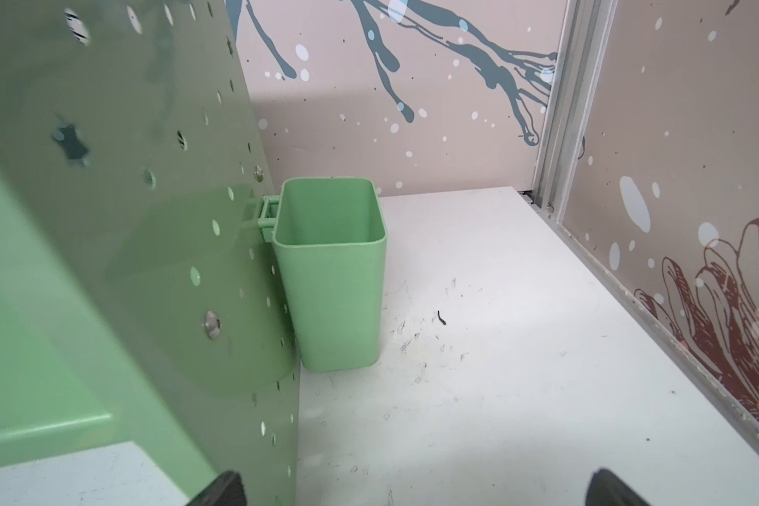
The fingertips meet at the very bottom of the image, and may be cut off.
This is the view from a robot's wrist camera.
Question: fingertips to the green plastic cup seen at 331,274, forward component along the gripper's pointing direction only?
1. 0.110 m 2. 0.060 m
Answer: 1. 0.110 m

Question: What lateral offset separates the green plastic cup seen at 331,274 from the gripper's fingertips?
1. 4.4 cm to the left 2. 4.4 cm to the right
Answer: 1. 4.4 cm to the left

